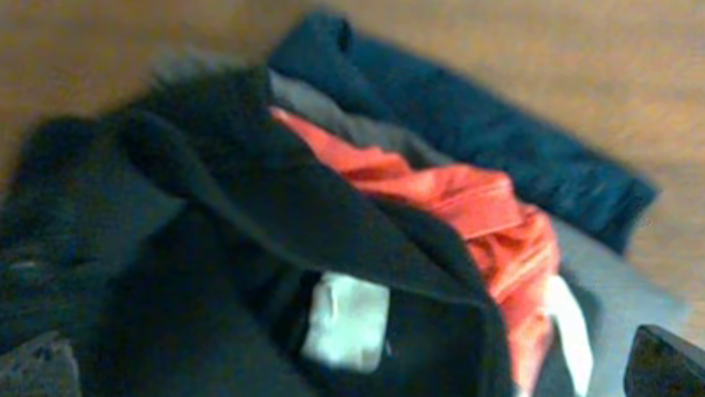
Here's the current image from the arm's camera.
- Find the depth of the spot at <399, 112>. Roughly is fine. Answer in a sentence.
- In camera coordinates, the spot at <399, 112> has a depth of 13 in.
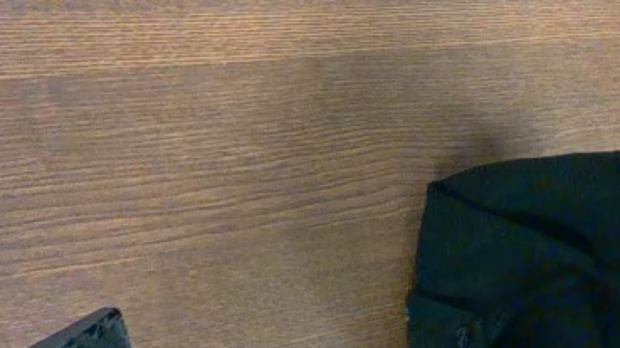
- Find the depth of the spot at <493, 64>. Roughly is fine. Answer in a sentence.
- In camera coordinates, the spot at <493, 64> has a depth of 15 in.
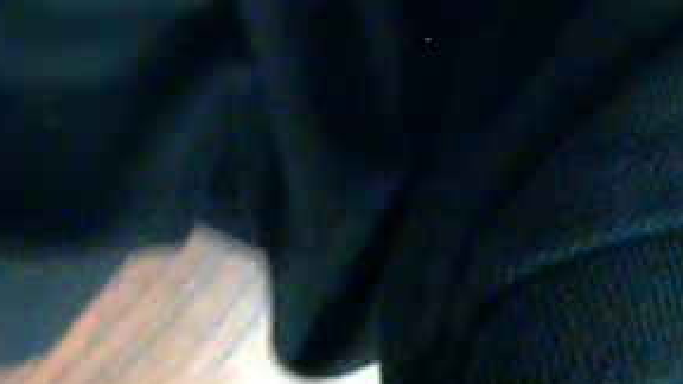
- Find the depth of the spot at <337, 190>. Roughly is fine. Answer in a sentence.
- In camera coordinates, the spot at <337, 190> has a depth of 6 in.
